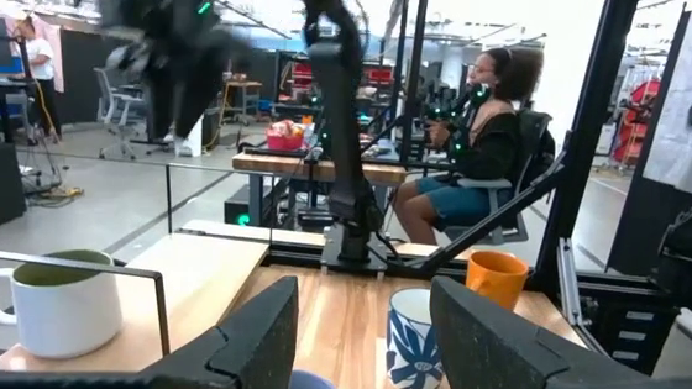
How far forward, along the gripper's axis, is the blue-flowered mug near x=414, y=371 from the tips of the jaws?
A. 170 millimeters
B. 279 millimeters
B

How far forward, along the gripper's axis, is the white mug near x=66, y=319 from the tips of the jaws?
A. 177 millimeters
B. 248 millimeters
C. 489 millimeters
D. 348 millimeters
B

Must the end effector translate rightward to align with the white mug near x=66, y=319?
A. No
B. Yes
A

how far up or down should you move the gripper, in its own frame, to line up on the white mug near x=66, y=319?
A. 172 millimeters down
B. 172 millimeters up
A

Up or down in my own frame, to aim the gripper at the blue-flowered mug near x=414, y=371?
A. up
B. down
B

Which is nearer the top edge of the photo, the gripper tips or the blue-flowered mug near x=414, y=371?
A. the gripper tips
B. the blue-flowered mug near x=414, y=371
A

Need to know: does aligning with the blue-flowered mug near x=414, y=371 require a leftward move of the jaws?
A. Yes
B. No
B

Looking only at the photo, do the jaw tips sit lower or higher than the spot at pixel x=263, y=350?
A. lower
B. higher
B

